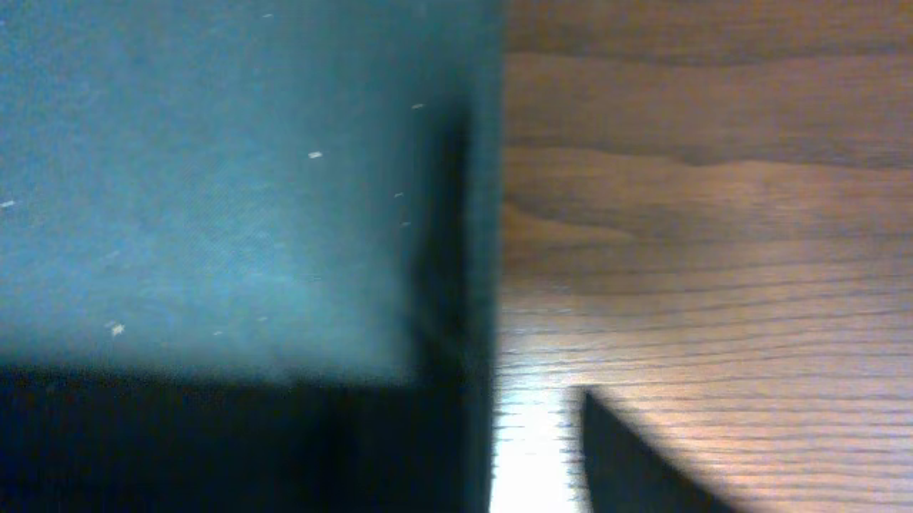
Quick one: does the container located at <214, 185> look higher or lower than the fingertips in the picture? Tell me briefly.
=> In the picture, the container located at <214, 185> appears higher than the fingertips.
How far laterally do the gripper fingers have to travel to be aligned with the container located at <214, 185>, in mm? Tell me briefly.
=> From here, 68 millimeters left.
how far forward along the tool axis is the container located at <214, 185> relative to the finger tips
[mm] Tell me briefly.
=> Approximately 55 millimeters.
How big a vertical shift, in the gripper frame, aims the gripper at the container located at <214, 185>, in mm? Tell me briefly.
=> Looks like 34 millimeters up.
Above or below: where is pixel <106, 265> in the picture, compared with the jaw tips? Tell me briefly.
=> Pixel <106, 265> appears above the jaw tips in the picture.
